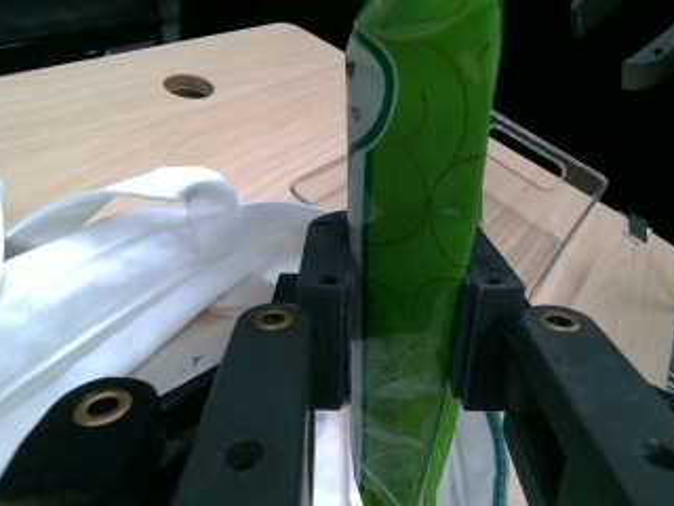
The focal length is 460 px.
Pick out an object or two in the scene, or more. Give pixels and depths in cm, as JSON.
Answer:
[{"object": "packet", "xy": [420, 211], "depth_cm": 7.6}]

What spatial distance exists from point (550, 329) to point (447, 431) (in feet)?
0.129

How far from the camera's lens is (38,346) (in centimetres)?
19.1

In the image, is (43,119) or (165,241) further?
(43,119)

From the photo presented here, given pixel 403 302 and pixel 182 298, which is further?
pixel 182 298

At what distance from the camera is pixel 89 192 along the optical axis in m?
0.199

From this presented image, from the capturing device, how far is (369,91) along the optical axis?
7.0 centimetres

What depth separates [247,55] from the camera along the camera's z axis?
560mm

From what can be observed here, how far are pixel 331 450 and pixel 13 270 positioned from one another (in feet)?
0.546

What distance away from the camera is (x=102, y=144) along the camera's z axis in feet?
1.271

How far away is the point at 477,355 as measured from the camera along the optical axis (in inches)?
3.30

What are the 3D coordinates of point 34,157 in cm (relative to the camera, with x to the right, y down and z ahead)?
(-23.1, -7.3, 36.0)

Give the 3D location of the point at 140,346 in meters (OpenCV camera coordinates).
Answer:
(-0.091, 0.044, 0.216)

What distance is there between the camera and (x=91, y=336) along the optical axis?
0.669ft

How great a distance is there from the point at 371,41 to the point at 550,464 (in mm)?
69

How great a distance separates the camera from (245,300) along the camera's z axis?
263 millimetres

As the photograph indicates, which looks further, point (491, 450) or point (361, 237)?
point (491, 450)

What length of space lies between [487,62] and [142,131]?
1.329ft
